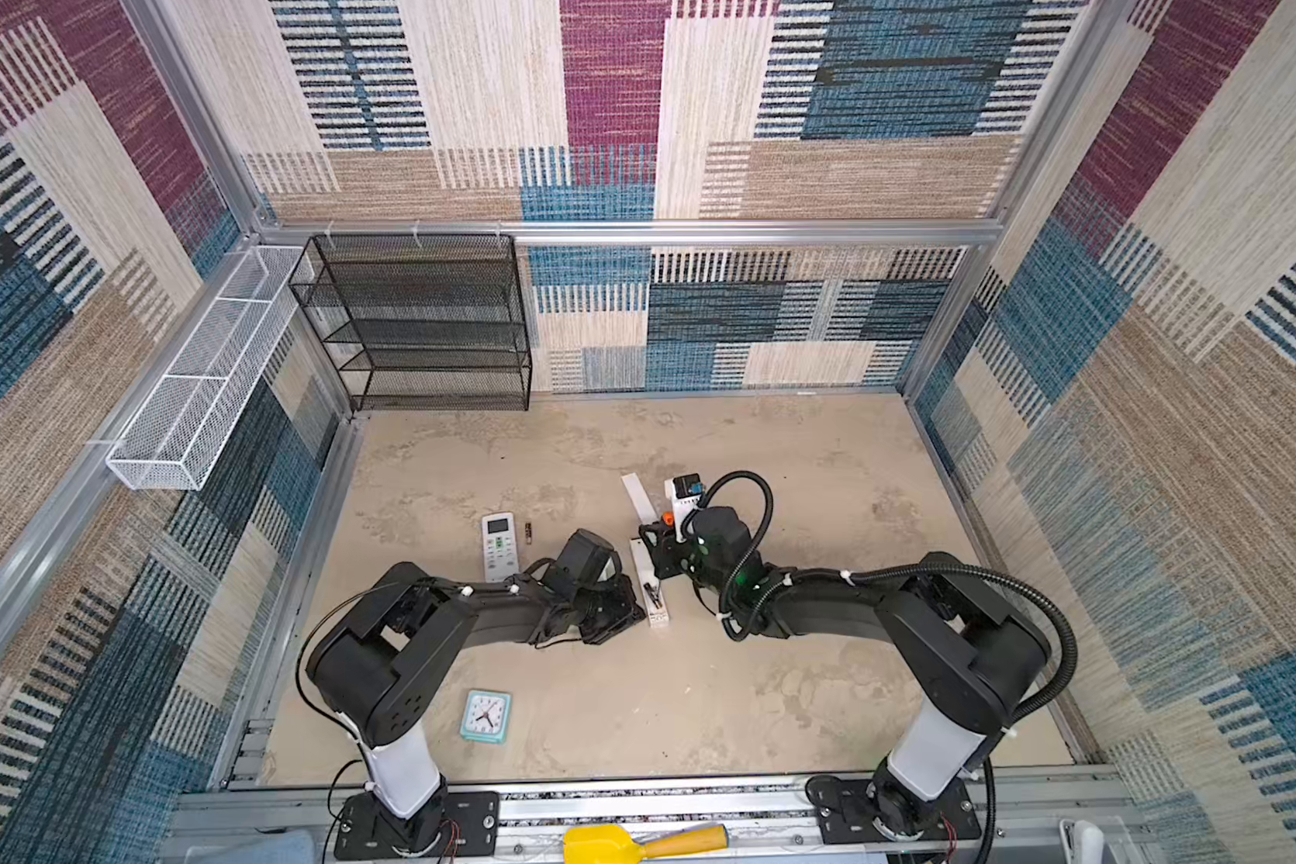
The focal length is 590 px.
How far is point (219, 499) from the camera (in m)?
0.861
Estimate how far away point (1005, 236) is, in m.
0.988
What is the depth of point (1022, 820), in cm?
75.4
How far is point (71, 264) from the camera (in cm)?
62.8
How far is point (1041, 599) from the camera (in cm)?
45.2
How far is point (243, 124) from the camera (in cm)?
84.4
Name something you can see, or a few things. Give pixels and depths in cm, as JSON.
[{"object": "yellow plastic scoop", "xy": [599, 861], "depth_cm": 71.2}, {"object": "white wire mesh basket", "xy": [171, 444], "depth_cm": 70.9}, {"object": "black wire mesh shelf", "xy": [409, 322], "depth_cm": 112.9}, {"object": "white small device", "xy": [1083, 844], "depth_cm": 70.4}, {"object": "teal square clock", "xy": [485, 713], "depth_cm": 81.5}]
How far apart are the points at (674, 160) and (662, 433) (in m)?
0.499
